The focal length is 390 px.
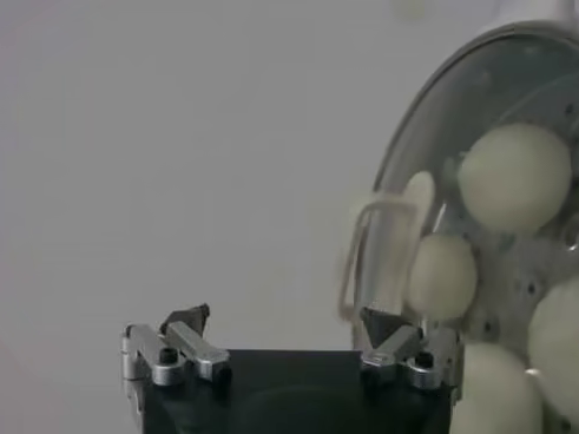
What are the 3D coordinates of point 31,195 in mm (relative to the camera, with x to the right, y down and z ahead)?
(-357, -30, 515)

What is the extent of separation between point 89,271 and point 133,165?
16.1cm

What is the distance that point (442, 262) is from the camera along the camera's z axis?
0.315m

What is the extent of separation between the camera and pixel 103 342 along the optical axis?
53.3 cm

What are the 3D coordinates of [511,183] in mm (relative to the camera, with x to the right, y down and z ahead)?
(149, -23, 267)

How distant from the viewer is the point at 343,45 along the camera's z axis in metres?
0.557

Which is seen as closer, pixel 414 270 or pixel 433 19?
pixel 414 270

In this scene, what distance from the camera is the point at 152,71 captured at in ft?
1.718

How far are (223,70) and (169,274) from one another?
0.969 ft

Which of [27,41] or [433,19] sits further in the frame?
[433,19]

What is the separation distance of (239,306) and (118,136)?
0.957ft

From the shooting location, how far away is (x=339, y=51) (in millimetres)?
557

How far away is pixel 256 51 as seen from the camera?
0.541 meters

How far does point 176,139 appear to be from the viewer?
1.747ft

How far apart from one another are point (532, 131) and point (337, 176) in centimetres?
31.1

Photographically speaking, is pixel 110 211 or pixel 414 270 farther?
pixel 110 211

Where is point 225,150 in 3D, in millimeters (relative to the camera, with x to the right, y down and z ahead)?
(-90, -93, 543)

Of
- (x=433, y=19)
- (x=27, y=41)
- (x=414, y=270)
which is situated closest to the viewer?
(x=414, y=270)

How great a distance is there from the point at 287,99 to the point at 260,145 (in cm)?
7.6

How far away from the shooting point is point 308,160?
1.835 feet

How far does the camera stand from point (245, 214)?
0.551 metres

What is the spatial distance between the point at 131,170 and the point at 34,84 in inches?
6.82

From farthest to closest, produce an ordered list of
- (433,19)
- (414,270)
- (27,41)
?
(433,19) → (27,41) → (414,270)
